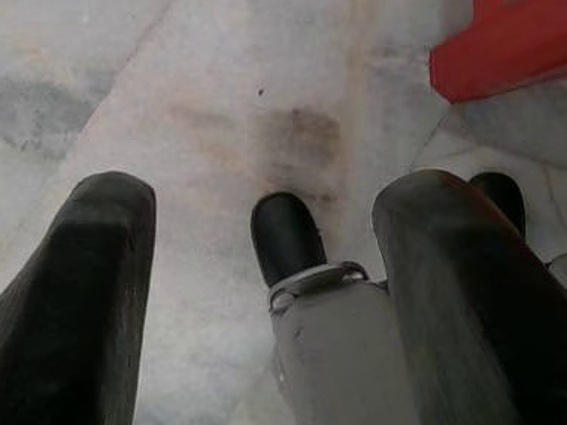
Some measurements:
Q1. How far from the camera would you say pixel 179,267 is?
A: 0.655 m B: 1.406 m
A1. A

Q2. depth of pixel 272,269
A: 0.195 m B: 0.615 m C: 0.346 m
A2. B

Q3. What's the depth to pixel 167,51?
A: 0.365 m B: 0.620 m C: 1.053 m
A3. B

Q4. Find the distance between pixel 258,14 and the camera.
A: 1.342 m B: 0.623 m
A4. B

Q5. Report the depth value at pixel 76,137.
A: 0.625 m B: 0.342 m C: 1.141 m D: 2.083 m
A5. A

Q6. Pixel 24,35 closer than 0.8 m to the lens?
A: Yes B: No
A6. A

Q7. What's the depth of pixel 461,76 in this frame?
A: 0.077 m B: 0.153 m C: 0.599 m D: 0.302 m
A7. C

Q8. Please give distance of pixel 167,51 from pixel 461,76.
A: 0.299 m B: 0.588 m
A8. A

